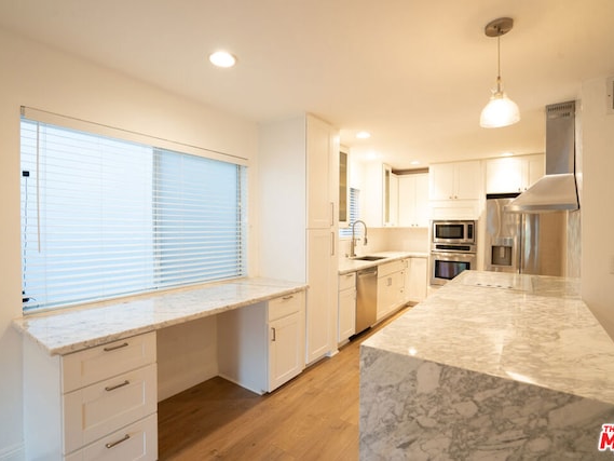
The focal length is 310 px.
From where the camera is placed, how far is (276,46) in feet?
5.94

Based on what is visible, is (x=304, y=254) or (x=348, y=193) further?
(x=348, y=193)

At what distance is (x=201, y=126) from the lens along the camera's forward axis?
2704 mm

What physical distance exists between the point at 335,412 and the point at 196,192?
2.10 meters

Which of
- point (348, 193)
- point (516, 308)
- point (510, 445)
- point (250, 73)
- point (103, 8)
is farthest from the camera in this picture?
point (348, 193)

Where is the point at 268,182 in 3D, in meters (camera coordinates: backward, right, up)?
(-3.17, -0.40, 0.48)

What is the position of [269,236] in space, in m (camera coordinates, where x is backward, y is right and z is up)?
(-3.17, -0.38, -0.07)

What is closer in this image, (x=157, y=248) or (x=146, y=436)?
(x=146, y=436)

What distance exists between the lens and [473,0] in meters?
1.42

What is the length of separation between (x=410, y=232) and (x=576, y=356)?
505cm

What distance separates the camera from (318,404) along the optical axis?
2432 millimetres

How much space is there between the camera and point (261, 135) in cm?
322

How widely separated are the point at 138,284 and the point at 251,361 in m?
1.10

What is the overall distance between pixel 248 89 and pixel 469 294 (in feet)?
7.13

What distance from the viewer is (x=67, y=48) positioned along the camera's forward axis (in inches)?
72.6

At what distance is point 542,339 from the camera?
127 centimetres

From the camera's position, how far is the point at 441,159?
486 cm

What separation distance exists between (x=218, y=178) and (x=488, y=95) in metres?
2.38

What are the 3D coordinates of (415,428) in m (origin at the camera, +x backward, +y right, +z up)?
(-1.05, 0.36, -0.66)

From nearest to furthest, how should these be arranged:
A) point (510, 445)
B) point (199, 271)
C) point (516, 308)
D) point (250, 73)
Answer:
point (510, 445), point (516, 308), point (250, 73), point (199, 271)

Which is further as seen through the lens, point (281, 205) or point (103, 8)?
point (281, 205)

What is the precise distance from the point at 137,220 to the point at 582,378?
2.55 metres

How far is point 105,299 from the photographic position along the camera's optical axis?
213 centimetres
